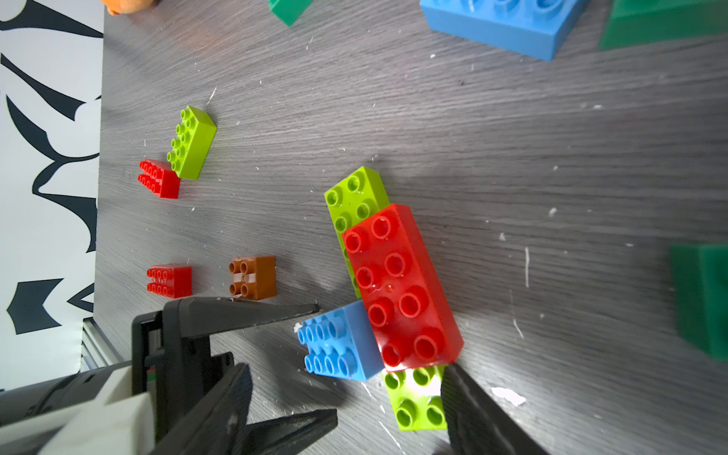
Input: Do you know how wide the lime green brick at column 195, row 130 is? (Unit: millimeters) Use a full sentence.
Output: Edge to edge, the lime green brick at column 195, row 130 spans 40 millimeters.
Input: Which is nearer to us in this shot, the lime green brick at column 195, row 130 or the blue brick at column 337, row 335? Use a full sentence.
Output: Between the blue brick at column 337, row 335 and the lime green brick at column 195, row 130, the nearer to the camera turns out to be the blue brick.
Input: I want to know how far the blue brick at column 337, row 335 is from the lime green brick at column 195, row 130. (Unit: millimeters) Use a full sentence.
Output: The Euclidean distance from the blue brick at column 337, row 335 to the lime green brick at column 195, row 130 measures 250 millimeters.
